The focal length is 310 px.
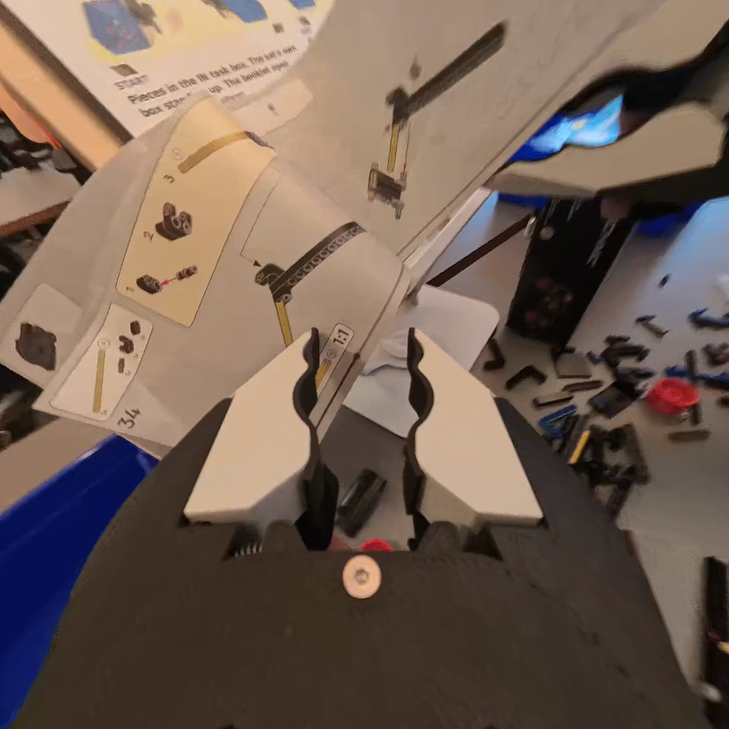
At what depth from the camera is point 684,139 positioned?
129mm

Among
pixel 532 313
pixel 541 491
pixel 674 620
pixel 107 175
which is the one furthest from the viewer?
pixel 532 313

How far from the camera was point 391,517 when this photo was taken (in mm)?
272

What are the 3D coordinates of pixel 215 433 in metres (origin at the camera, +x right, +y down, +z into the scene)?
(-0.039, 0.018, 0.080)

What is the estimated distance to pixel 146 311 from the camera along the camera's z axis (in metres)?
0.148

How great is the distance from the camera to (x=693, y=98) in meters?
0.134

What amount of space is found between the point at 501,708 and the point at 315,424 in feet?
0.430

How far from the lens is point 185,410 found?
0.161 meters

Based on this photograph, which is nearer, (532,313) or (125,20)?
(125,20)

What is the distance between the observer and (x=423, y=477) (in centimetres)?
6.9

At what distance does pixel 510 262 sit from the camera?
1.540 ft

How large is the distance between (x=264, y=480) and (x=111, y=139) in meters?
0.175

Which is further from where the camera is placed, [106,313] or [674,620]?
[674,620]

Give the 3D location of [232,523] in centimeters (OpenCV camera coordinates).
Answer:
(-2.6, 3.2, 6.1)

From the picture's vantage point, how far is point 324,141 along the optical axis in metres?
0.180

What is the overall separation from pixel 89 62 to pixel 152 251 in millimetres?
89

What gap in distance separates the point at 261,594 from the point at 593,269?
1.143ft

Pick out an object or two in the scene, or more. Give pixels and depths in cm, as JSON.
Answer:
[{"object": "blue bin", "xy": [59, 532], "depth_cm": 24.0}, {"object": "white stand", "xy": [445, 327], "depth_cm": 39.8}, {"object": "black set box", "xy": [560, 268], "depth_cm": 29.8}, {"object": "red wheel", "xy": [670, 394], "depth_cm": 29.3}, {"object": "open instruction booklet", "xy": [276, 236], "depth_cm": 14.3}]
